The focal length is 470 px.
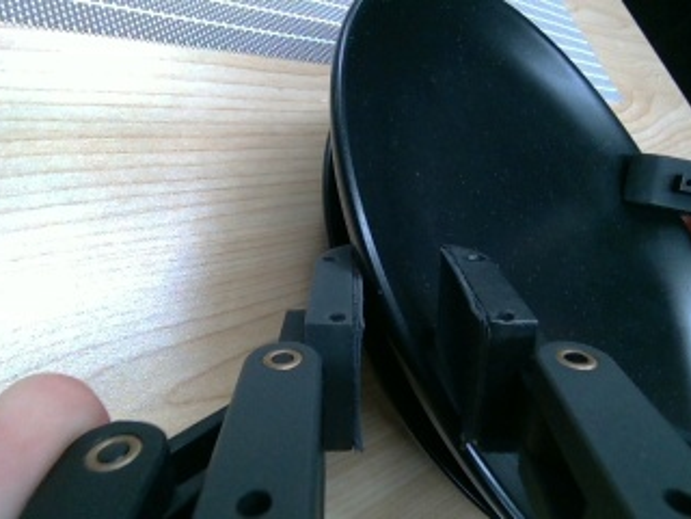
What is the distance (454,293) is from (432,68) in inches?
4.91

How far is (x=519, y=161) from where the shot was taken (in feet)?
0.662

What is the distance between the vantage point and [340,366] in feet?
0.252

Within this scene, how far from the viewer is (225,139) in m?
0.162

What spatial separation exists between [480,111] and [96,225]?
0.501 ft

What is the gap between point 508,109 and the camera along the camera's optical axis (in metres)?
0.207

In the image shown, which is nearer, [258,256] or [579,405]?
[579,405]

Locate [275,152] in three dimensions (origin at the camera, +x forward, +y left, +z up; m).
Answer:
(0.171, 0.025, 0.039)

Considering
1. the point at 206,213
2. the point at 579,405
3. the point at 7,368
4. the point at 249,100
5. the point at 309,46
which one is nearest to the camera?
the point at 579,405

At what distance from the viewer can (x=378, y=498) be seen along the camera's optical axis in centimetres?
13.9

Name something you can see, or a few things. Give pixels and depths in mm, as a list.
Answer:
- top plate [504,163]: 197 mm

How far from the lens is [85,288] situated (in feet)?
0.397

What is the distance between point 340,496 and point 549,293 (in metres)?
0.111

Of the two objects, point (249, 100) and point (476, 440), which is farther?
point (249, 100)

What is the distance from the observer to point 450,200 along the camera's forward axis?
0.174 metres

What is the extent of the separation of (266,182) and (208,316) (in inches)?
2.09

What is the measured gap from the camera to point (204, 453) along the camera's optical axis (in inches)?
2.67

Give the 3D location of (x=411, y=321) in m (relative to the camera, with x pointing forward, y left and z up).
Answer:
(0.096, -0.014, -0.013)
